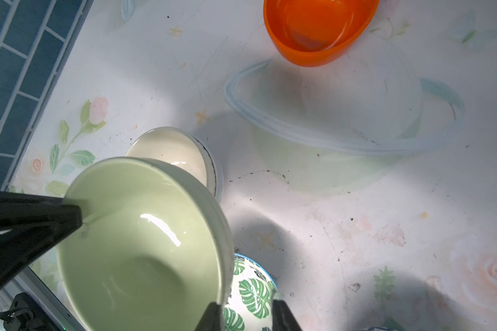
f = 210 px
### How far is the pale green bowl at (x=144, y=262) laterally from where the fingertips are? Use a full sentence.
The off-center distance of the pale green bowl at (x=144, y=262) from the gripper centerline is 72 mm to the left.

### how much further does the gripper need to advance to be level with the pale green bowl at (x=144, y=262)
Use a full sentence.
Ignoring sideways offset, the pale green bowl at (x=144, y=262) is ahead of the fingertips along the approach axis by 53 mm.

### How far must the arm move sideways so the gripper is aligned with the glossy orange bowl at (x=313, y=28)? Use a full sentence.
In the left-right direction, the glossy orange bowl at (x=313, y=28) is displaced from the claw by 88 mm to the right.

### How far ahead along the tool axis is the glossy orange bowl at (x=313, y=28) from the TCP? Use a full sentence.
Ignoring sideways offset, the glossy orange bowl at (x=313, y=28) is ahead of the fingertips along the approach axis by 255 mm.

### which way in the cam pic up or down so the jaws face the glossy orange bowl at (x=313, y=28)
Use a full sentence.
In this camera frame, the fingers aim at the glossy orange bowl at (x=313, y=28) once they move up.

